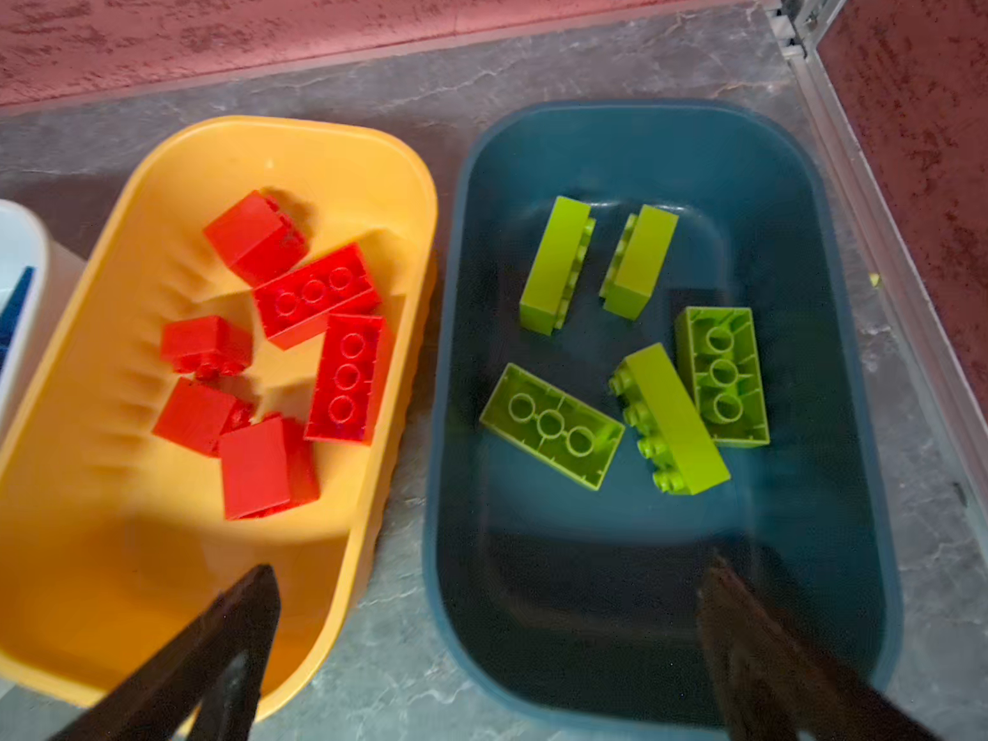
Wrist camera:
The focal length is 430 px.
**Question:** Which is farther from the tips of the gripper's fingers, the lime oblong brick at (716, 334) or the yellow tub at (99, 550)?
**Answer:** The yellow tub

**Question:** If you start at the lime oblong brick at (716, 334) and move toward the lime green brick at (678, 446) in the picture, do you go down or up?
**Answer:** Down

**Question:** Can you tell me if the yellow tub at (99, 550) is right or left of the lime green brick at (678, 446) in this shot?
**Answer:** Left

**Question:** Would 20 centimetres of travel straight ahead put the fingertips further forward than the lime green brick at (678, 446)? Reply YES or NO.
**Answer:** YES

